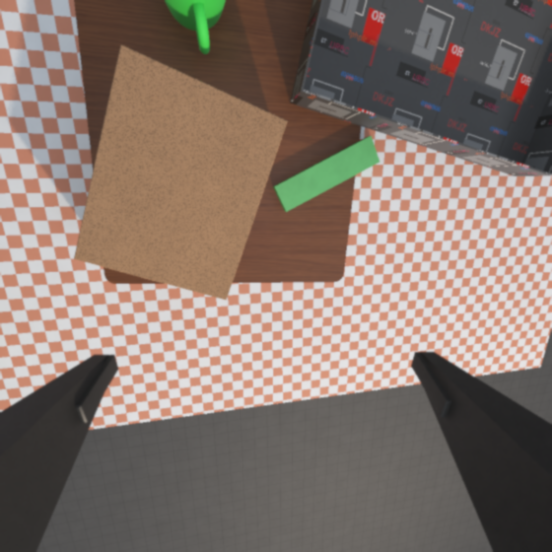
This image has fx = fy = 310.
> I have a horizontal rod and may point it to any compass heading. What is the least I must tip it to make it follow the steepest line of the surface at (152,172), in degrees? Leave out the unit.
0
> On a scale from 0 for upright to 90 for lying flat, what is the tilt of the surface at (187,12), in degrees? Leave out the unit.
5
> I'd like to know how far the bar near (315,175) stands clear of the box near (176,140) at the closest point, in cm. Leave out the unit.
2.0
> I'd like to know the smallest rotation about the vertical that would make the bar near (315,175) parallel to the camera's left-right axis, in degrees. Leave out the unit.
26
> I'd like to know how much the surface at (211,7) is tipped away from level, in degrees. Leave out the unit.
86
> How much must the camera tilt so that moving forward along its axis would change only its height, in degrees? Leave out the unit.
20
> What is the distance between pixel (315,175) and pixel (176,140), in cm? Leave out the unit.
17.4
